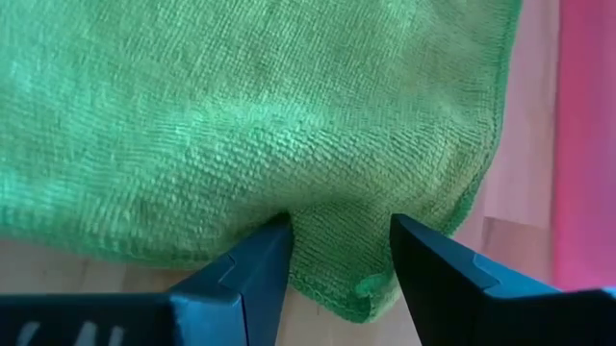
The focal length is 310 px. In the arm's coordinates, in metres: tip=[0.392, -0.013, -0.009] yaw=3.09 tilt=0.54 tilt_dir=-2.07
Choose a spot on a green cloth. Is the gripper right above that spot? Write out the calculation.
Green cloth: at (204, 114)
Spot straight below the gripper: (341, 226)
Offset right in the image ~ -0.047 m
Offset up in the image ~ 0.035 m
Image right, in the arm's axes = (cos(yaw), sin(yaw)) = (cos(3.09), sin(3.09)) = (-0.999, 0.052)
Image up, in the arm's axes = (-sin(yaw), cos(yaw)) = (-0.052, -0.999)
Move = offset right * image right + offset up * image up = -0.047 * (-0.999, 0.052) + 0.035 * (-0.052, -0.999) = (0.045, -0.037) m
Target = tip + move = (0.392, -0.013) + (0.045, -0.037) = (0.437, -0.050) m
Length of the move = sqrt(0.045**2 + (-0.037)**2) = 0.058 m
Lined up (within 0.02 m)? 0.058 >= 0.02, so no
